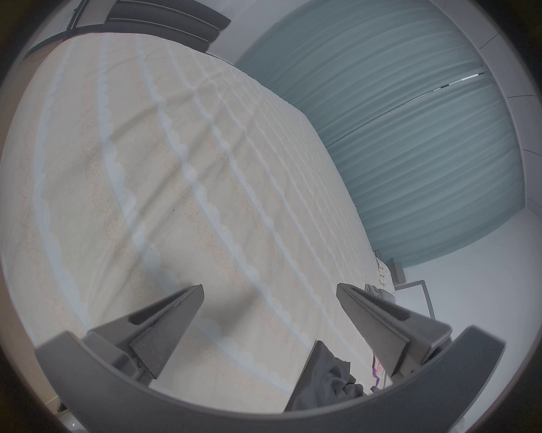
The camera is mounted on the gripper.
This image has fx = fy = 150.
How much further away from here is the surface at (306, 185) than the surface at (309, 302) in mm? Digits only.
166
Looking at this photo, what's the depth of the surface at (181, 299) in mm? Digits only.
67
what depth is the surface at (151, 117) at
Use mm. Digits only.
125
